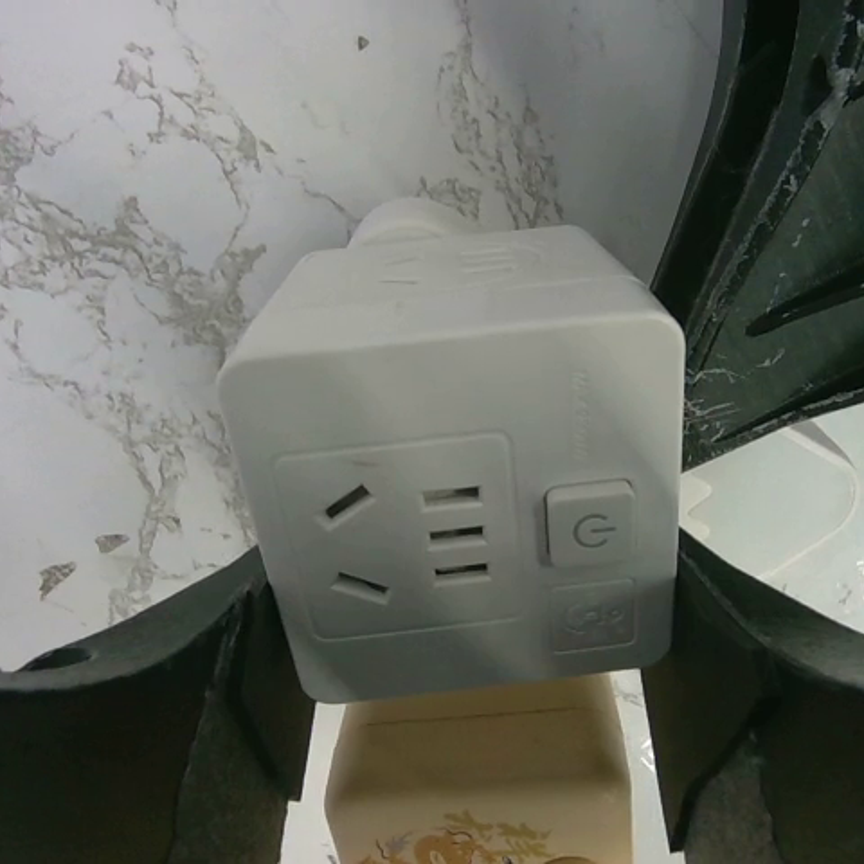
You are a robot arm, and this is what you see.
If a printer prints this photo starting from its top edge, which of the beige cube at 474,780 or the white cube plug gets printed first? The white cube plug
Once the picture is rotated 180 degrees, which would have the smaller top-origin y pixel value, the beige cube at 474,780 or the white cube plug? The beige cube
